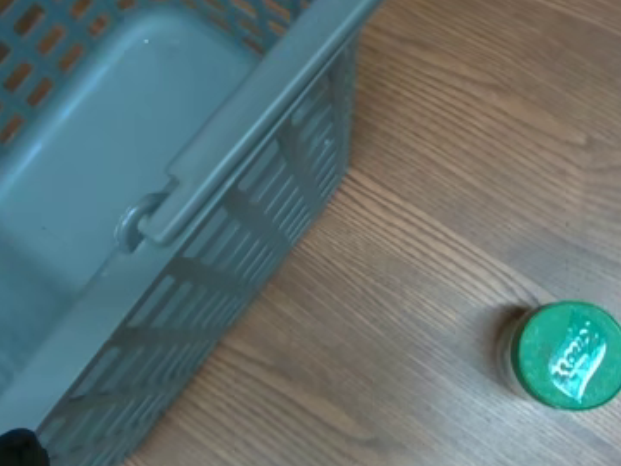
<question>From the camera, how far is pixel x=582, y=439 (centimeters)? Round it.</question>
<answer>Pixel x=582, y=439 sits about 38 centimeters away.</answer>
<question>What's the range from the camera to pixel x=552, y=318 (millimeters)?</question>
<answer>Roughly 333 millimeters from the viewpoint.</answer>
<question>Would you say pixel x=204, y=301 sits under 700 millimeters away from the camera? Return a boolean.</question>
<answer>True</answer>
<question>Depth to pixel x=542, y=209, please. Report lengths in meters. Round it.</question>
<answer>The depth is 0.42 meters.</answer>
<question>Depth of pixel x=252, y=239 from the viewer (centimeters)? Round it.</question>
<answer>Estimated at 32 centimeters.</answer>
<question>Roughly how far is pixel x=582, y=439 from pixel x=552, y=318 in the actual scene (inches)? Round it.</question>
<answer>Looks like 5 inches.</answer>
